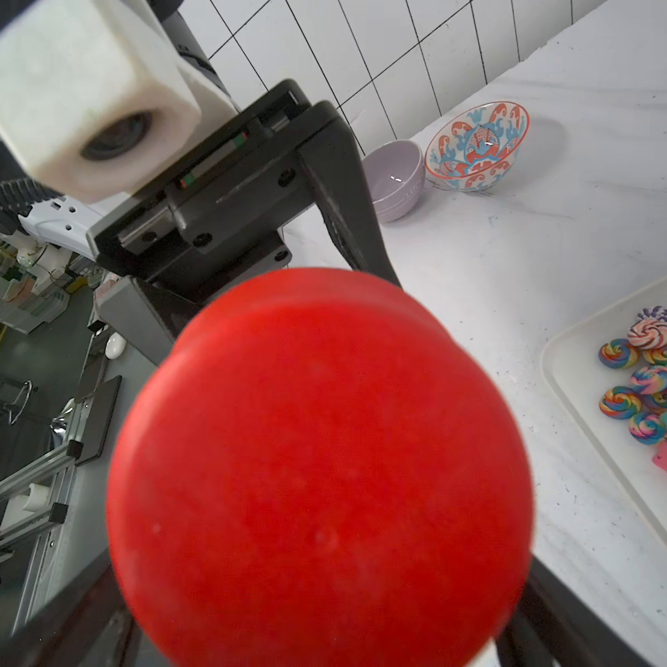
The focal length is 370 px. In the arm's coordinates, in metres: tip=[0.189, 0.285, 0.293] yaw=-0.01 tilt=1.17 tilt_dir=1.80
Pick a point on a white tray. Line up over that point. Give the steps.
White tray: pixel (565, 370)
Going straight down, the gripper lands at: (317, 546)
Gap right in the picture ≈ 0.108 m
Gap up in the picture ≈ 0.164 m
Picture right, in the arm's axes = (cos(yaw), sin(yaw)) = (cos(-0.01), sin(-0.01)) = (1.000, -0.010)
Picture up, in the arm's axes = (-sin(yaw), cos(yaw)) = (0.010, 1.000)
Move = gap right × picture right + gap up × picture up = 0.108 × (1.000, -0.010) + 0.164 × (0.010, 1.000) = (0.110, 0.163) m
New position = tip + move = (0.189, 0.285) + (0.110, 0.163) = (0.299, 0.448) m
Distance to move = √(0.110² + 0.163²) = 0.197 m
Lined up to begin with (within 0.02 m)? 0.197 ≥ 0.02, so no
